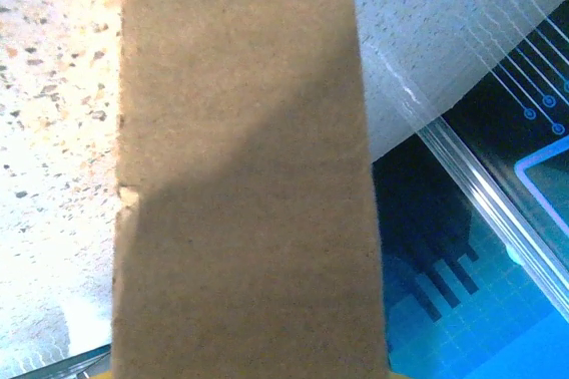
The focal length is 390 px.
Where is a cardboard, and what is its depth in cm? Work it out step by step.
Location: (249, 351)
Opposite edges: (116, 240), (377, 240)
Size in pixels = 377 - 116 = 261 px
Physical size ~ 3.7 cm
Depth = focal length * physical size / size in pixels = 390 * 3.7 / 261 = 5.5 cm
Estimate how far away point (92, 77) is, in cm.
9.7
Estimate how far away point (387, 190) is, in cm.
74.5
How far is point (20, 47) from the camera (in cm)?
7.7
